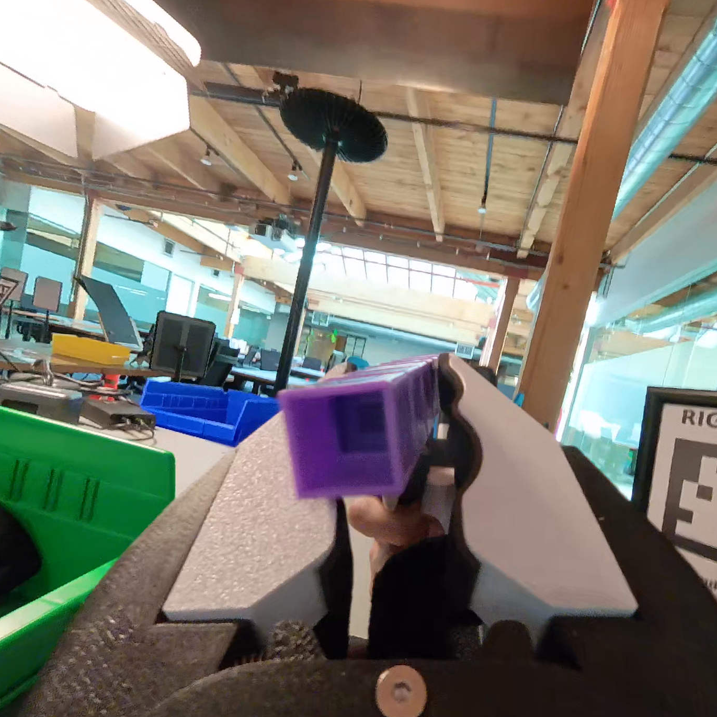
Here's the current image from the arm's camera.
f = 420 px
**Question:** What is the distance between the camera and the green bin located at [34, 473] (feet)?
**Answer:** 0.9

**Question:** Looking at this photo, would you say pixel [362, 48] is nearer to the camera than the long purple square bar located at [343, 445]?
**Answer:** No

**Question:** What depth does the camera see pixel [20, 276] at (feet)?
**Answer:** 13.7

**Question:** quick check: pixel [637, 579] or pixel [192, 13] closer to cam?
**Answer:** pixel [637, 579]

